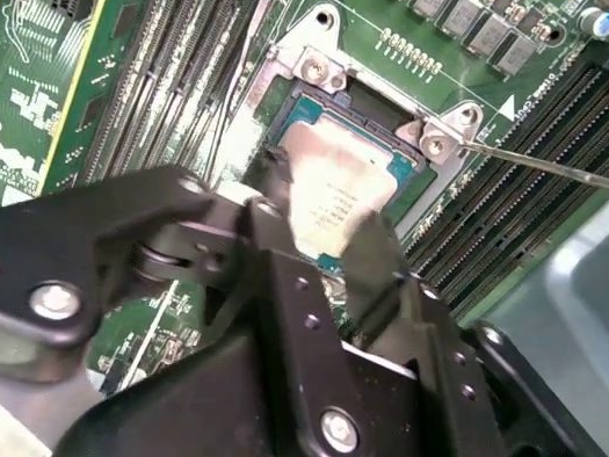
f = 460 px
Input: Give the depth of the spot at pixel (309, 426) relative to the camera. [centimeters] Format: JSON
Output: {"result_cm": 6.1}
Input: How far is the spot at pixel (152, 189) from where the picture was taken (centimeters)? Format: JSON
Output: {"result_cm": 10.1}
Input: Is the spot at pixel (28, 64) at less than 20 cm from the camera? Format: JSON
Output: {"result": true}
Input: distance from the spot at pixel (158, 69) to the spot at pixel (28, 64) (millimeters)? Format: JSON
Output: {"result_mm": 45}
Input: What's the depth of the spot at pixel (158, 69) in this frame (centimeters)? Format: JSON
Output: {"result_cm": 14.6}
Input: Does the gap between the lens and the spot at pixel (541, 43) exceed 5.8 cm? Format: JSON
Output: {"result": true}
